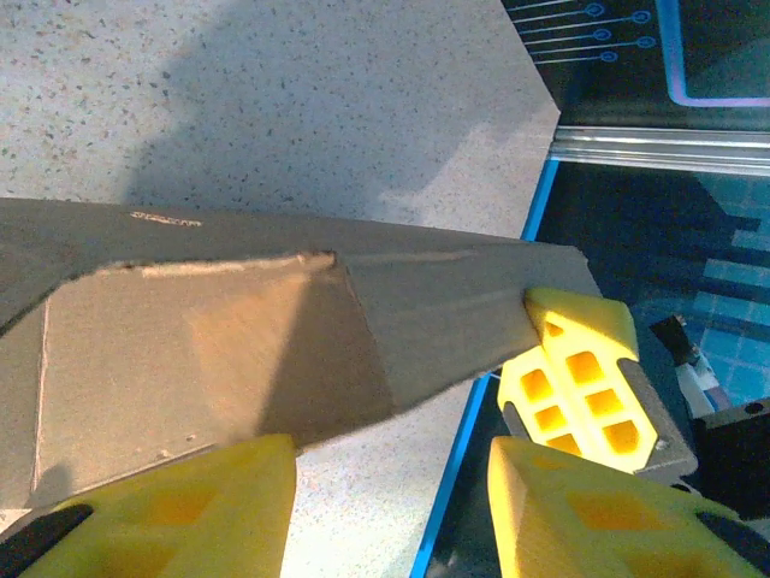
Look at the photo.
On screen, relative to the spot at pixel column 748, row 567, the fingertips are higher.
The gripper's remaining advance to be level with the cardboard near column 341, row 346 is 1.2 centimetres.
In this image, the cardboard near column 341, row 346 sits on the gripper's left.
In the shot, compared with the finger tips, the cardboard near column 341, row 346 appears higher.
